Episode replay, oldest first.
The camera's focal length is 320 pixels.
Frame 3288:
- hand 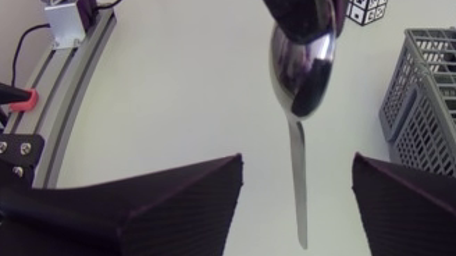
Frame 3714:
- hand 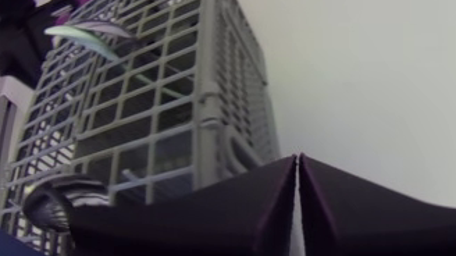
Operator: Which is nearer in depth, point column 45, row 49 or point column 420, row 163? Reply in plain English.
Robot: Of point column 45, row 49 and point column 420, row 163, the lower depth value goes to point column 420, row 163.
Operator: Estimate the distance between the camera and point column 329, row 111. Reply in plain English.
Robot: In camera coordinates, point column 329, row 111 has a depth of 9.0 in.
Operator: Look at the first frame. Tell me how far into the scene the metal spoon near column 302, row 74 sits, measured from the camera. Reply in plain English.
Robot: The camera is separated from the metal spoon near column 302, row 74 by 3.3 in.
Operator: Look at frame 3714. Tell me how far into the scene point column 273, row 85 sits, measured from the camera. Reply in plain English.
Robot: The distance from the camera to point column 273, row 85 comes out to 10.5 in.
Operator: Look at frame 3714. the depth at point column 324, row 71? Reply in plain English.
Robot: The camera depth at point column 324, row 71 is 9.8 in.
